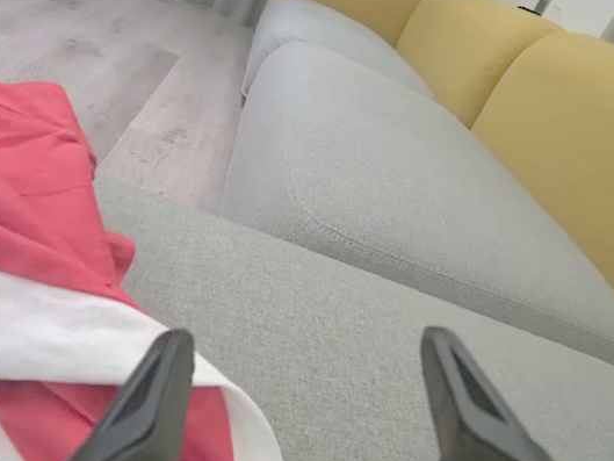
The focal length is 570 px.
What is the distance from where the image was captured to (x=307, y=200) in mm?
647

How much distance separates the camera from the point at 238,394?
187 millimetres

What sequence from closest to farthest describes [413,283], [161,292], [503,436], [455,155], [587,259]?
[503,436] → [161,292] → [413,283] → [587,259] → [455,155]

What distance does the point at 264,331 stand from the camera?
0.310m

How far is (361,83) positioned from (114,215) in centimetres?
98.1

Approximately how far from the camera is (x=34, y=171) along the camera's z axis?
9.01 inches

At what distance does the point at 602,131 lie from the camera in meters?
1.114

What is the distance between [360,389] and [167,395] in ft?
0.737

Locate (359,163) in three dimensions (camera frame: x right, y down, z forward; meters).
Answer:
(0.069, -0.086, 0.763)

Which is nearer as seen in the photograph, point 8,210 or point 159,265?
point 8,210

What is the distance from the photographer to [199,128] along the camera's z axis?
5.516 ft

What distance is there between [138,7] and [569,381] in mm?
2717

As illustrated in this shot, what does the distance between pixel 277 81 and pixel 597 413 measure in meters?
0.934

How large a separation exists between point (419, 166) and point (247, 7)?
2.952 meters

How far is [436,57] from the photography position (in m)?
2.101

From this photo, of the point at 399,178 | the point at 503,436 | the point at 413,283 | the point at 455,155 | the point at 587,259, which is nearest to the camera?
the point at 503,436

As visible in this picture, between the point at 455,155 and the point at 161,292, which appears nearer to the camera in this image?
the point at 161,292

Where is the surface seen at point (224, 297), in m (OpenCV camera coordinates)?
(-0.047, 0.039, 0.325)

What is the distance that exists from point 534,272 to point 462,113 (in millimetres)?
1105

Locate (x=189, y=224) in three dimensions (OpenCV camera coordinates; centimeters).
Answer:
(-8.1, -0.3, 39.7)

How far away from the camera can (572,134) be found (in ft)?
3.950

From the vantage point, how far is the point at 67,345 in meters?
0.173

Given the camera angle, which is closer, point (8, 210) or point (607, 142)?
point (8, 210)
